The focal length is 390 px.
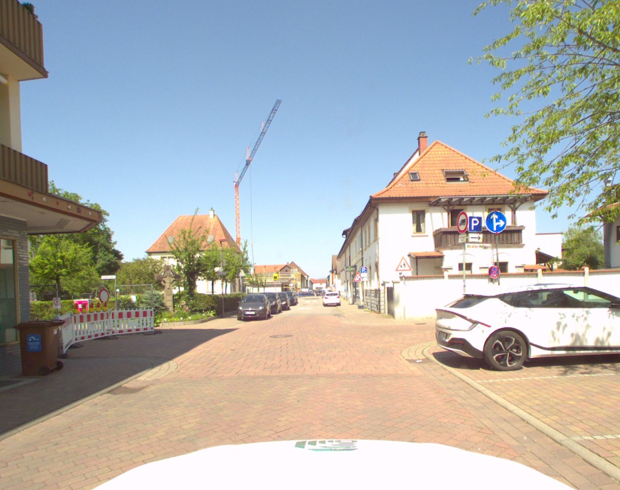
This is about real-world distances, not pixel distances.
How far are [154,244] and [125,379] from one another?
54.9 m

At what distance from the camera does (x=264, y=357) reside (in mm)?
8984

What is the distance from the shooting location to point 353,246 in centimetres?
4230

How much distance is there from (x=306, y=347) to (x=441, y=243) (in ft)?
45.1

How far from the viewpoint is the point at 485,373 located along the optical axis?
255 inches

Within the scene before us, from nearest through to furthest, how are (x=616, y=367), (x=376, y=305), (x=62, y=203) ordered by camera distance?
(x=616, y=367) < (x=62, y=203) < (x=376, y=305)

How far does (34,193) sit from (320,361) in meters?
6.11

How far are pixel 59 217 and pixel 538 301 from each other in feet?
30.8

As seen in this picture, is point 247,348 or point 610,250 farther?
point 610,250

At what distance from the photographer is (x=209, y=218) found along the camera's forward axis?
204 feet

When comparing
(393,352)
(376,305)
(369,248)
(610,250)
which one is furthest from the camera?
(610,250)

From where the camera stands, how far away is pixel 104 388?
6.45 m

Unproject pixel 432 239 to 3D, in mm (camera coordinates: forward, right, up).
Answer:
(22755, 7273, 267)

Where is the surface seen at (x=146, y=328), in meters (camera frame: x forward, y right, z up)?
(15.79, -6.70, -3.42)

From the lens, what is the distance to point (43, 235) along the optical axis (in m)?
10.0

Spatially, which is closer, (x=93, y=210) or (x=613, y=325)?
(x=613, y=325)

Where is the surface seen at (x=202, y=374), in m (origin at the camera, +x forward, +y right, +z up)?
(7.30, -2.07, -2.49)

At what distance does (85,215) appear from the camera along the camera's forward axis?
8.11 m

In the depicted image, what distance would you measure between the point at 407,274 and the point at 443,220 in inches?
150

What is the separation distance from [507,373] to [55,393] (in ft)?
24.9

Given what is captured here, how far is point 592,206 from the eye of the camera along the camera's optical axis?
8.37 meters

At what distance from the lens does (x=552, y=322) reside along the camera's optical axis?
267 inches

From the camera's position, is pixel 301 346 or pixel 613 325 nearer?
pixel 613 325
